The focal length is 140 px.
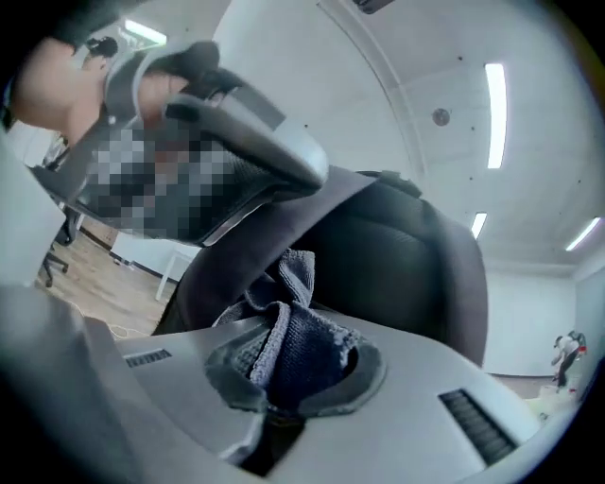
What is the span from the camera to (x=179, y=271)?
2246 mm

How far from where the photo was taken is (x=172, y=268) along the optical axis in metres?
2.170

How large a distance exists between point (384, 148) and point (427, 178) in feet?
3.258

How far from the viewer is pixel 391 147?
1949mm

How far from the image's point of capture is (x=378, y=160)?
2.264 meters

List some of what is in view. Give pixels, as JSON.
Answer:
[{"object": "bunched cloth", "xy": [295, 275]}]

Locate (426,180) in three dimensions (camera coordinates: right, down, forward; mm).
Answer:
(2358, -1108, 2032)

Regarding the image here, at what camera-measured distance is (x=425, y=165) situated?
5.968 ft

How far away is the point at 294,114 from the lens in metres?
1.996

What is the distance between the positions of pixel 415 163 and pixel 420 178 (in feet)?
1.229

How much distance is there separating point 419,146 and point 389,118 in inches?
26.19

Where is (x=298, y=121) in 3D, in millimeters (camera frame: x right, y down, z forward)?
(-33, -2082, 2100)

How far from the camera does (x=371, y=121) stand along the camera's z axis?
170.3cm

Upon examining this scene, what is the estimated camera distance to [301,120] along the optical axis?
2071 mm
